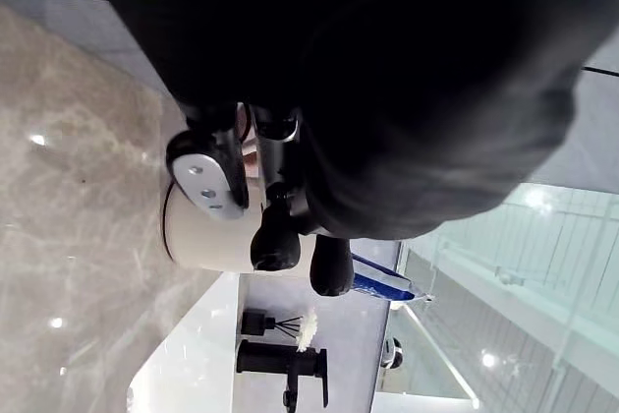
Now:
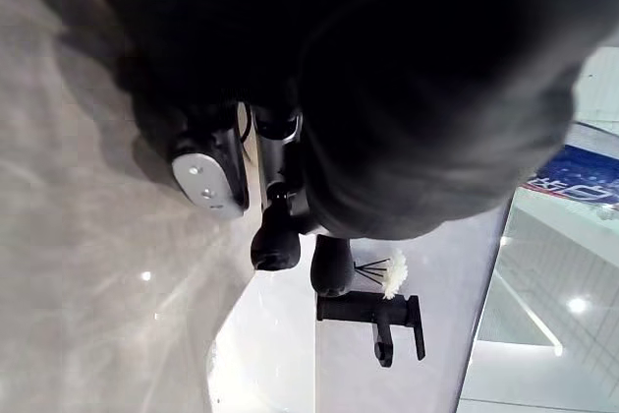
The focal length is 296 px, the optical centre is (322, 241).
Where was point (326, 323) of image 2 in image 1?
[246, 374]
